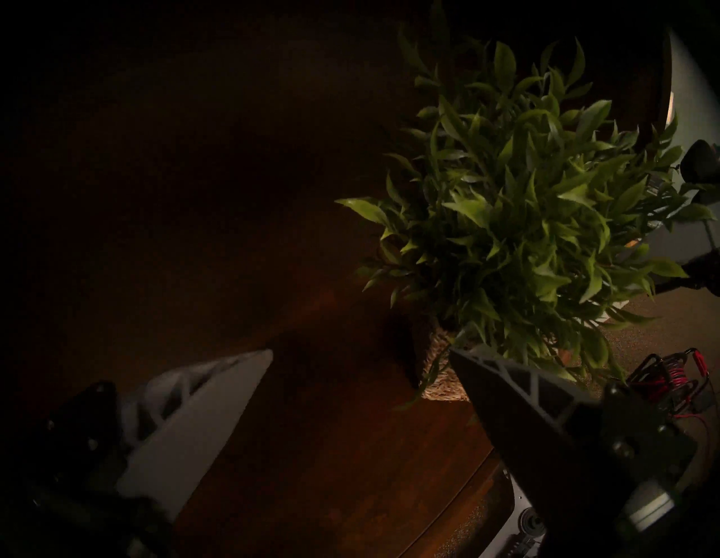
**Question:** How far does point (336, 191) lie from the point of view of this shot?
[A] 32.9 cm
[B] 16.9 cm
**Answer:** A

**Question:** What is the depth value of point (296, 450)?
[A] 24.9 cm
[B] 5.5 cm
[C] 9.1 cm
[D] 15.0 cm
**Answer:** A

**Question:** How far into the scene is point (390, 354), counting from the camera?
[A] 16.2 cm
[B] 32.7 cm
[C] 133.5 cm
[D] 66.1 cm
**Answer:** B

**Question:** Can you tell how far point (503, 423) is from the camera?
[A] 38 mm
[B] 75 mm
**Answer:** B

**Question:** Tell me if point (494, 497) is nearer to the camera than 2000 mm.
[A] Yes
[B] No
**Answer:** A

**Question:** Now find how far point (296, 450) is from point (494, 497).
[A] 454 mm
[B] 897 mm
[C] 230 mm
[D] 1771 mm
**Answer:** B

